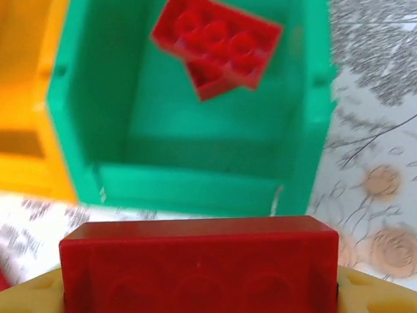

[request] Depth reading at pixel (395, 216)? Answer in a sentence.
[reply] From the lens, pixel (395, 216) is about 189 millimetres away.
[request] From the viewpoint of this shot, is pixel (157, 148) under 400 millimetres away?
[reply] yes
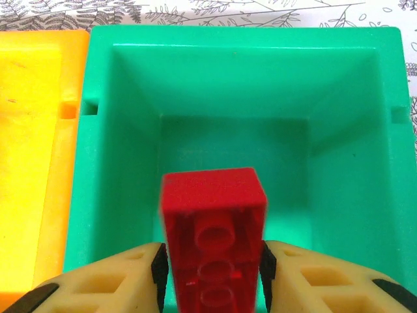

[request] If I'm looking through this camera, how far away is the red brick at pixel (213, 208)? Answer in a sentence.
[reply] The red brick at pixel (213, 208) has a depth from the camera of 71 millimetres.
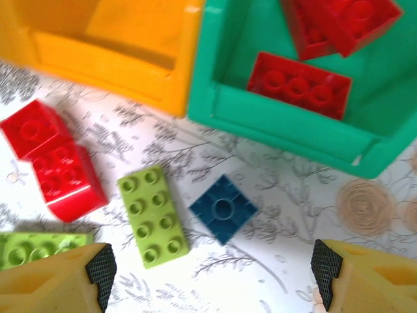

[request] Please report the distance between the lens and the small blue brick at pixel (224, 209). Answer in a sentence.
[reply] The picture puts the small blue brick at pixel (224, 209) at a depth of 159 millimetres.
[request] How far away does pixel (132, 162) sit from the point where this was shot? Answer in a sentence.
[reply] The camera is separated from pixel (132, 162) by 188 millimetres.
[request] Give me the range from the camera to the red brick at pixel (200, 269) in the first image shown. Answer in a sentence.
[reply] The estimated depth of the red brick at pixel (200, 269) in the first image shown from the camera is 73 millimetres.
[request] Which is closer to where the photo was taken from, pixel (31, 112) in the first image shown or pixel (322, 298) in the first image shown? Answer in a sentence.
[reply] Of pixel (31, 112) in the first image shown and pixel (322, 298) in the first image shown, the lower depth value goes to pixel (322, 298) in the first image shown.
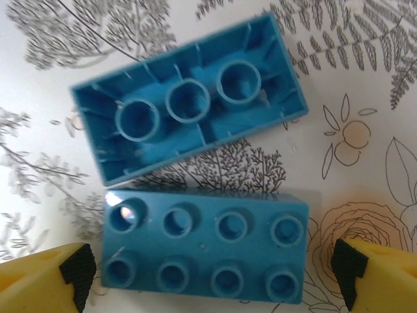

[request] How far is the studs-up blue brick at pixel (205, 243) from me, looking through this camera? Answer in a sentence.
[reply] From the lens, the studs-up blue brick at pixel (205, 243) is about 80 millimetres away.
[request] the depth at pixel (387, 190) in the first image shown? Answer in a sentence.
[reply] Looking through the camera, pixel (387, 190) in the first image shown is about 193 millimetres away.
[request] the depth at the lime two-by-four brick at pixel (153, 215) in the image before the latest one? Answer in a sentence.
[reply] The range from the camera to the lime two-by-four brick at pixel (153, 215) in the image before the latest one is 171 millimetres.
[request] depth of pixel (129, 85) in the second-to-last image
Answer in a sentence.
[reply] Pixel (129, 85) in the second-to-last image has a depth from the camera of 161 millimetres.
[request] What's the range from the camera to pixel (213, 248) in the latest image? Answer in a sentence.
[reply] The estimated depth of pixel (213, 248) in the latest image from the camera is 80 millimetres.
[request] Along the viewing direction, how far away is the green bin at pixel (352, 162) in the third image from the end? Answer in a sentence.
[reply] Looking through the camera, the green bin at pixel (352, 162) in the third image from the end is about 108 millimetres away.
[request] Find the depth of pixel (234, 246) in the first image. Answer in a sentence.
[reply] Pixel (234, 246) in the first image is at a depth of 73 millimetres.
